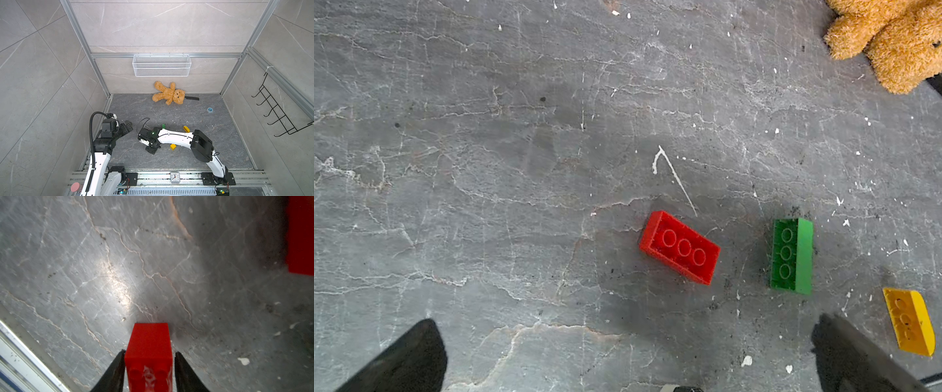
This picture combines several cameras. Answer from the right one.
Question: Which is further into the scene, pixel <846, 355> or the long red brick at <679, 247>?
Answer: The long red brick at <679, 247>

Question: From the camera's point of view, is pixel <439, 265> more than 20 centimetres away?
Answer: Yes

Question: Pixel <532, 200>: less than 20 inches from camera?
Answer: Yes

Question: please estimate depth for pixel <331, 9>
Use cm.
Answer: About 24.3 centimetres

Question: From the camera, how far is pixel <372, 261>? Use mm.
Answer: About 249 millimetres

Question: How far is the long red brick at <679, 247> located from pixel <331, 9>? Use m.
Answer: About 0.299 metres

